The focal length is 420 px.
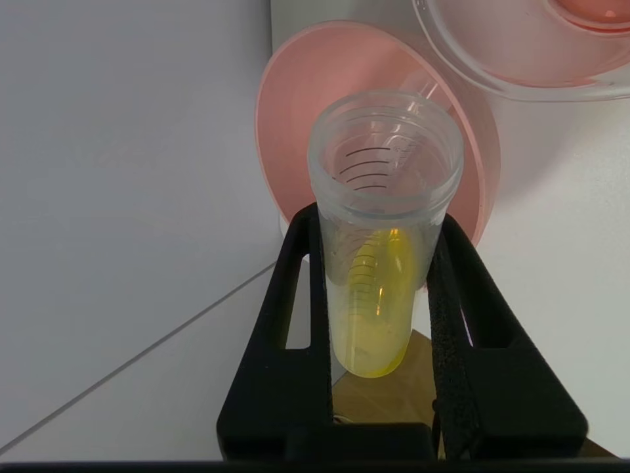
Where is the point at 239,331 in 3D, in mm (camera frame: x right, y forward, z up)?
(-79, 457, -101)

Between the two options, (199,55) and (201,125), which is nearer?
(199,55)

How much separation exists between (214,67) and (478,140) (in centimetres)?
20.0

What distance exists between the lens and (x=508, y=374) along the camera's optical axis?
2.79 inches

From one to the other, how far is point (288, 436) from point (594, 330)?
0.260m

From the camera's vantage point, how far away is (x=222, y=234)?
0.373 m

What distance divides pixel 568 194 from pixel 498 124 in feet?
0.181

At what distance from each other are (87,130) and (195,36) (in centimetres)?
9.0

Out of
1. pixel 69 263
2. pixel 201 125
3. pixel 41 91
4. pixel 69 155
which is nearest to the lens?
pixel 41 91

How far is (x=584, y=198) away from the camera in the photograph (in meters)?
0.221

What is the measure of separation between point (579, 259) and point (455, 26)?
151 mm

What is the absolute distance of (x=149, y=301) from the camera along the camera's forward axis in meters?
0.343

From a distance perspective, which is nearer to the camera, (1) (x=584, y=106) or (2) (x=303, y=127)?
(1) (x=584, y=106)

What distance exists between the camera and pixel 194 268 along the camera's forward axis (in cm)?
36.4

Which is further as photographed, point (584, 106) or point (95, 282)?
point (95, 282)

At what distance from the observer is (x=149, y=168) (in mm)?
292

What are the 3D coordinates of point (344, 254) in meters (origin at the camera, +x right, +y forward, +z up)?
(0.008, 0.105, -0.004)

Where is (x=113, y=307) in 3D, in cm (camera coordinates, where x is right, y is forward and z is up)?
(-14.7, 31.9, -5.2)

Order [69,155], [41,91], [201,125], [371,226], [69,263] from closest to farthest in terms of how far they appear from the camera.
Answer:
1. [371,226]
2. [41,91]
3. [69,155]
4. [69,263]
5. [201,125]

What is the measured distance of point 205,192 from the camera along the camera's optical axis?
337 millimetres

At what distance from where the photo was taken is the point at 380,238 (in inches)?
3.78

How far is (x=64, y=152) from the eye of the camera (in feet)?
0.811

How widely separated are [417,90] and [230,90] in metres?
0.142
